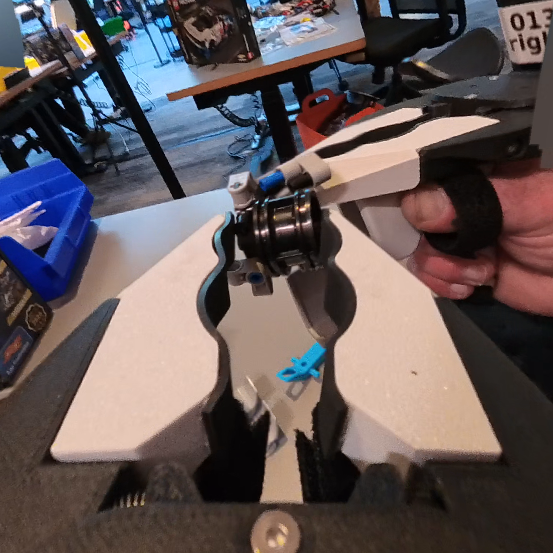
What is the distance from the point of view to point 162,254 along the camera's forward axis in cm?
50.8

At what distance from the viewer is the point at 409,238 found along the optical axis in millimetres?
192

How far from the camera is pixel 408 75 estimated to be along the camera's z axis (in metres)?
0.49

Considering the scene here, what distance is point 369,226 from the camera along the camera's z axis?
0.18m

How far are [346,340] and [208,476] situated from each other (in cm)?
20.8

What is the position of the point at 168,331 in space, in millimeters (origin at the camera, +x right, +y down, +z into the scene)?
(-22, 11, 85)

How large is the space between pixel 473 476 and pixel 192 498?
0.04 metres

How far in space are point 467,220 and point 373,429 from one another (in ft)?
0.42

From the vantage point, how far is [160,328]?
0.09 m

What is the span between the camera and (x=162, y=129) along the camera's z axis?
11.100 ft

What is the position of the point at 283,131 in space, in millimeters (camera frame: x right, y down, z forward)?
(29, -598, 1625)

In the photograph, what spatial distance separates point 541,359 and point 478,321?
0.05 m

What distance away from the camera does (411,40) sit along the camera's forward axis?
1.75 meters

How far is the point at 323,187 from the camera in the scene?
0.16 metres

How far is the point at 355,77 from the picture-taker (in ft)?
9.46

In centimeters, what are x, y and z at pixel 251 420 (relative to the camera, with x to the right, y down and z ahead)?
(-1.8, 10.3, 29.9)
